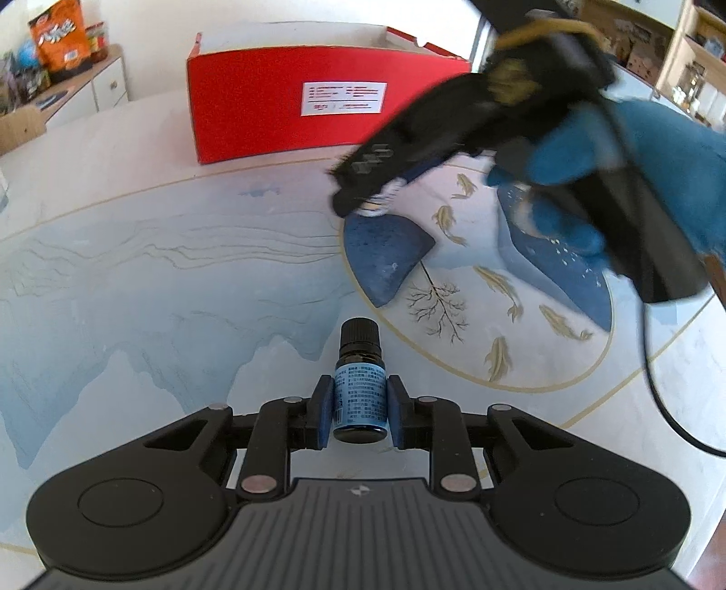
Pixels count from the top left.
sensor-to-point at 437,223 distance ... 0.26 m
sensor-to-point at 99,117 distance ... 0.36 m
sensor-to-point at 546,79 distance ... 0.09 m
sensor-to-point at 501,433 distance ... 0.08 m
